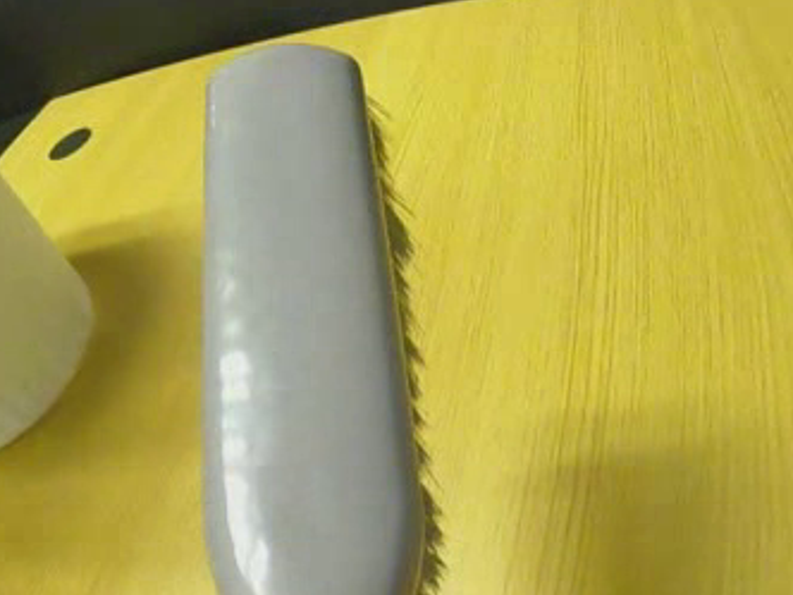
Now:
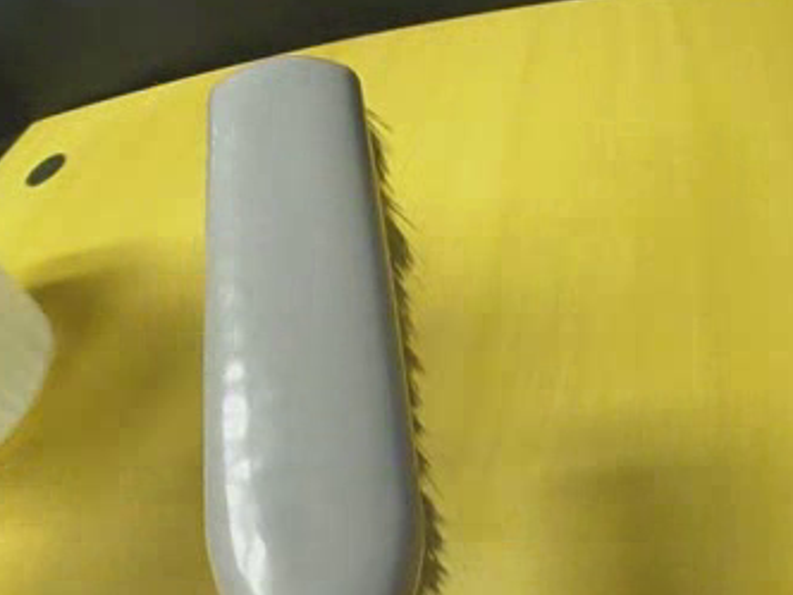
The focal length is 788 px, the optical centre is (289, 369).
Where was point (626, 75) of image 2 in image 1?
[679, 52]
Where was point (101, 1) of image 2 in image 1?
out of view
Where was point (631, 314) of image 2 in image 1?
[715, 278]
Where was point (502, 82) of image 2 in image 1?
[553, 57]
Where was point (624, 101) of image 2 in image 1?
[680, 76]
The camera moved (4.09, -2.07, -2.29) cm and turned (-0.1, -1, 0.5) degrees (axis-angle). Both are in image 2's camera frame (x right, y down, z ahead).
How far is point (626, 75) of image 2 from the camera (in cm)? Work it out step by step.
Match in image 1: (679, 52)
Lens distortion: too large to triangulate
Depth by eye ~ 46.6 cm
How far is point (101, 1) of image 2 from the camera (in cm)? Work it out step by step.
Match in image 1: out of view, so can't triangulate
Depth by eye ~ 69.3 cm
